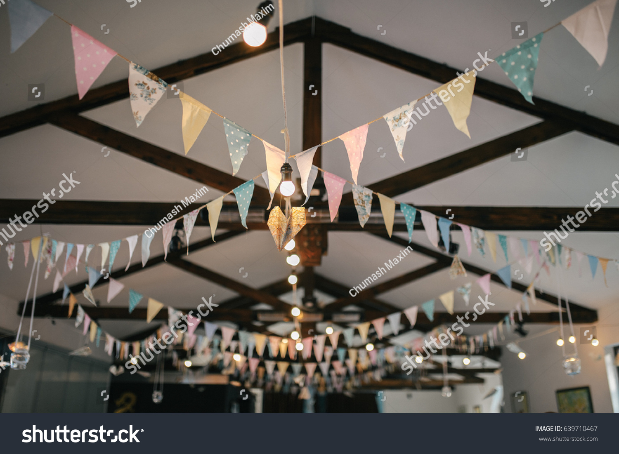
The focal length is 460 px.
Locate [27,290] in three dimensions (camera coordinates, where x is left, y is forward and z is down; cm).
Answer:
(392, 633, 89)

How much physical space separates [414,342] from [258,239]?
3.27m

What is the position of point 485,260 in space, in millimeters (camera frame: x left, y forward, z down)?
(-2356, 6105, 453)

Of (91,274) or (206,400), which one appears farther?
(206,400)

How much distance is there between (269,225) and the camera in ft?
7.61

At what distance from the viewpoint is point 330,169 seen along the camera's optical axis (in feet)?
16.0

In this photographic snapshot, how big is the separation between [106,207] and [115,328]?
6.35 m

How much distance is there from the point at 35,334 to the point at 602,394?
27.6 feet

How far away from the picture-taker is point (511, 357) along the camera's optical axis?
9.25 m

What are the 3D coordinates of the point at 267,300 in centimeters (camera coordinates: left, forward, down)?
(67, 729, 118)

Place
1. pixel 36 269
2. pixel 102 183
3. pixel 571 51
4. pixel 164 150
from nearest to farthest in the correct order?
1. pixel 571 51
2. pixel 164 150
3. pixel 102 183
4. pixel 36 269

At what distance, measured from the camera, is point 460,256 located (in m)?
6.21

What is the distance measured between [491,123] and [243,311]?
16.1ft

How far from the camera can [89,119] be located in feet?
12.1

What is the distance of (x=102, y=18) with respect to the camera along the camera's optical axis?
320 cm

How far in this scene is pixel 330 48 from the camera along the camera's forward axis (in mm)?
3977

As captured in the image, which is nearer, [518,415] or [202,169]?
[518,415]

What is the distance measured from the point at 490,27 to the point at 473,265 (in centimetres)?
380

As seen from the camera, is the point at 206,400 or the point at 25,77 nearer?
the point at 25,77

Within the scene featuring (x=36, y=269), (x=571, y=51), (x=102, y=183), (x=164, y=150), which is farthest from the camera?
(x=36, y=269)

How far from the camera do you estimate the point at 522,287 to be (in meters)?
6.46

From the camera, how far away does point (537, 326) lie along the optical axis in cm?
798

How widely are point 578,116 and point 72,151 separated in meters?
4.34
